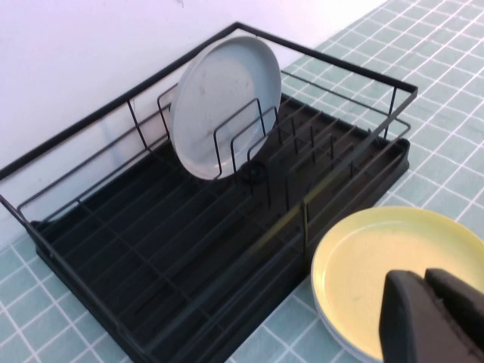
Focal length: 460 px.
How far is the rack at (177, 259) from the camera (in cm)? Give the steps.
Actual size ≈ 43.9 cm
Edges: (77, 296), (341, 60)
Size in pixels = √((341 - 77)² + (296 - 60)²) = 354 px
Depth = focal length × actual size / size in pixels = 460 × 43.9 / 354 = 57.0 cm
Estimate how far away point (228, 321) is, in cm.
48.6
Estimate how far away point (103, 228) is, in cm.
61.7
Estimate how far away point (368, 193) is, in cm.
58.9
